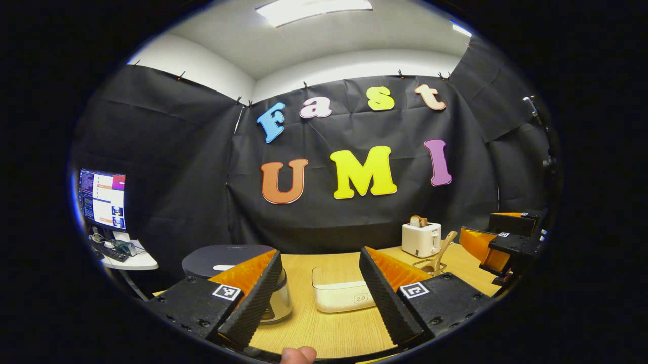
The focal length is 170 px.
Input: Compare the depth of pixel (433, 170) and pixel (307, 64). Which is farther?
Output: Pixel (307, 64).
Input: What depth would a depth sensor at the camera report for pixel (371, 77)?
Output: 83.0cm.
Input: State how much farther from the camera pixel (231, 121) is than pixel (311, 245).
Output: 23.2cm.
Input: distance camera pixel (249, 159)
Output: 97.8cm.
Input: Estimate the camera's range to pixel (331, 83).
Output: 92.3cm.
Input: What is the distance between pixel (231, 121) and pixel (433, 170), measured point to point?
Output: 139.7cm.
